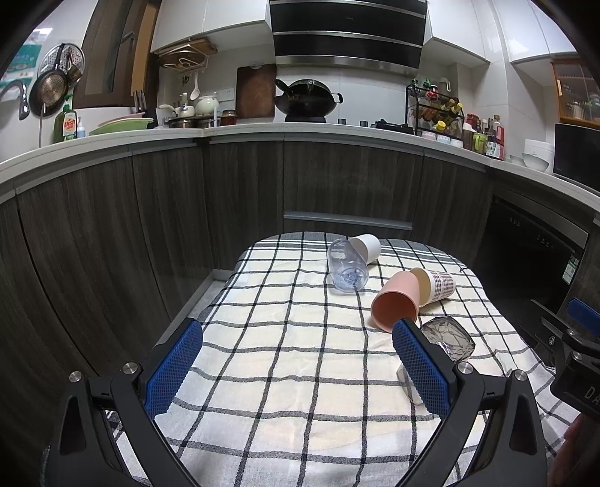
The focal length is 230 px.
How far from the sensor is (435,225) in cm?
93.1

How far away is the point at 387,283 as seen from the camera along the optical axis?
1.147ft

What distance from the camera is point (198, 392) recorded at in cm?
21.3

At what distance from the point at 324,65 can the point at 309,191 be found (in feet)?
3.126

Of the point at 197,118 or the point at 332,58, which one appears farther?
the point at 197,118

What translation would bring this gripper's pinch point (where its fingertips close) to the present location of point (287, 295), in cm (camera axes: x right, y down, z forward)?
(-1.9, 3.8, 27.7)

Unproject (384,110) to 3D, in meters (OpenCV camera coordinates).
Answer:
(0.550, -0.916, 1.184)

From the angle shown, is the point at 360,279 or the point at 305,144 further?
the point at 305,144

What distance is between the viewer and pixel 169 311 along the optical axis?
0.802m

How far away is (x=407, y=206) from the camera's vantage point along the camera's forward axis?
0.920 meters

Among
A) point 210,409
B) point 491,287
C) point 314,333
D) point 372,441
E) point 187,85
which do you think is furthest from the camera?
point 187,85

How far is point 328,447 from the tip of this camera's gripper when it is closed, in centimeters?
16.7

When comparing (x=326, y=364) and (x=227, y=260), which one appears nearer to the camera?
(x=326, y=364)

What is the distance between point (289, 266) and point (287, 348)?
0.737 feet

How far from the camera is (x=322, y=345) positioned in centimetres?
30.3

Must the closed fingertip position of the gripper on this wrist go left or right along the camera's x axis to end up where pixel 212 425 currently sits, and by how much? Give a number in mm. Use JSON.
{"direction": "left", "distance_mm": 90}

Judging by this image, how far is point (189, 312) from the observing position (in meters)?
0.963

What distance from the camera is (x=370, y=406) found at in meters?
0.213

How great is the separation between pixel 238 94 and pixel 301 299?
4.776 ft

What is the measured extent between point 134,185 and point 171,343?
0.692 metres

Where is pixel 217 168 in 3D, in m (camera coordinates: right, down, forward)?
(-0.366, -0.390, 0.942)

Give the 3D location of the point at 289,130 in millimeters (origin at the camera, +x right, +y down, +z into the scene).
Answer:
(-35, -490, 818)

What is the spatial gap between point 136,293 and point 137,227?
21.1cm

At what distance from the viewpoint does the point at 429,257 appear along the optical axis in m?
0.553

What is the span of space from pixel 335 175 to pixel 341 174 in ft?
0.085

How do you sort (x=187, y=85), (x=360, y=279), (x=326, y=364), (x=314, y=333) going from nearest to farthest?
1. (x=326, y=364)
2. (x=314, y=333)
3. (x=360, y=279)
4. (x=187, y=85)

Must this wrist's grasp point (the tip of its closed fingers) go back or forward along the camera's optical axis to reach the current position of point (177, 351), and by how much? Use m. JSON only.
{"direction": "back", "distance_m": 0.052}
